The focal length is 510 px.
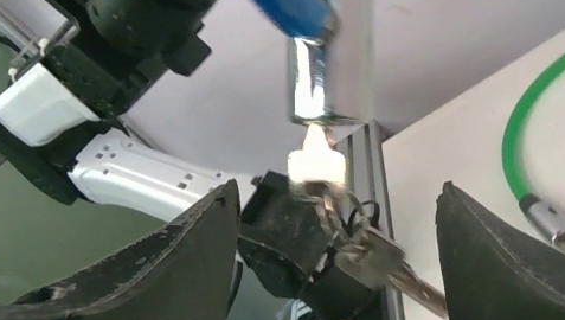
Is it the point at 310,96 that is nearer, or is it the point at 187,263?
the point at 187,263

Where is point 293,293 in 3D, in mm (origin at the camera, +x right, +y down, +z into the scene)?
(10, 108, 424)

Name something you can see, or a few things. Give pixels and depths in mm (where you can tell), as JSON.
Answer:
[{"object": "cylinder", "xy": [328, 64], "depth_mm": 135}, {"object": "dangling keys", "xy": [338, 200]}]

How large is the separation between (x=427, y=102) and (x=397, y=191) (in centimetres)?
19.6

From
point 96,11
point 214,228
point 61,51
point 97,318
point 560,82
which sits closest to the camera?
point 97,318

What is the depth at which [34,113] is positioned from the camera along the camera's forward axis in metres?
0.444

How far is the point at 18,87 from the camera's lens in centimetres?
43.9

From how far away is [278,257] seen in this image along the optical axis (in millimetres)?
403

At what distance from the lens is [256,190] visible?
441 mm

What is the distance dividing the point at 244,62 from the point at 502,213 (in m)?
0.409

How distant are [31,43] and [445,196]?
0.689 m

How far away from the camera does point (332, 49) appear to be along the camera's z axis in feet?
0.442

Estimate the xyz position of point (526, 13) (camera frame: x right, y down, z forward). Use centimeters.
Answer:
(31.8, -19.1, 62.5)

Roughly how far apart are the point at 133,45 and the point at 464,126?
41.0 cm

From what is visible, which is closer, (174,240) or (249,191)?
(174,240)

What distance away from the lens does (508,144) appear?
19.20 inches

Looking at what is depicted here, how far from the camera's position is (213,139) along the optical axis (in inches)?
31.09

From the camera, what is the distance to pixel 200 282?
0.355 feet
